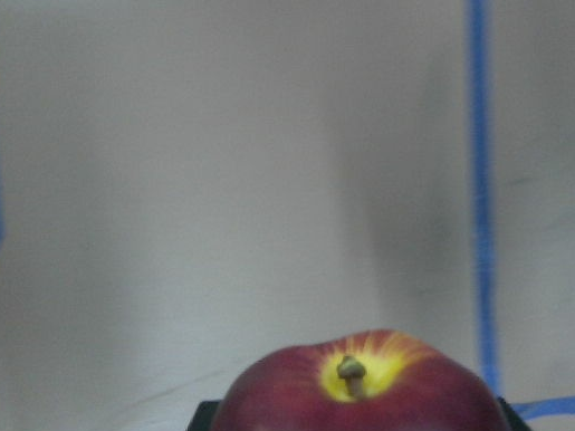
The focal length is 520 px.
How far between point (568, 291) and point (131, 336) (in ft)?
0.739

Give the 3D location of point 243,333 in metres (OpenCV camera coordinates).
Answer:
(-0.022, 0.060, 0.263)

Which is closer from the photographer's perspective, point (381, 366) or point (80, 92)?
point (381, 366)

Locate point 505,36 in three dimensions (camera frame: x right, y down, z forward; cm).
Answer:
(10.8, -8.9, 25.5)

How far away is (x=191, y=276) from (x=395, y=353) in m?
0.134

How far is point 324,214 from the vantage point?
0.852 ft

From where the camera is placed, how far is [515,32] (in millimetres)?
255

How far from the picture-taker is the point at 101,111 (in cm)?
25.8

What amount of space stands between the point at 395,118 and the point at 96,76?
5.79 inches

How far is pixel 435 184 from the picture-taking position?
0.848 feet

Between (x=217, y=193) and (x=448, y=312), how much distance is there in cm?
13.2

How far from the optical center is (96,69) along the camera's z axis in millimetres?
257

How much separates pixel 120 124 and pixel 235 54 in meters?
0.066

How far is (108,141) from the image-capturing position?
25.9cm

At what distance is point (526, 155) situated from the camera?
257 millimetres

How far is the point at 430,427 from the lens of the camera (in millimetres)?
122

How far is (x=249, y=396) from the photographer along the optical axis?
0.455 ft

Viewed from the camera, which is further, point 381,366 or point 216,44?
point 216,44

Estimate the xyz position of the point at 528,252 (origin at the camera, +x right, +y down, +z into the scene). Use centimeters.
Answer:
(12.3, 1.9, 26.0)

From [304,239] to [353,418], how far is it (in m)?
0.141
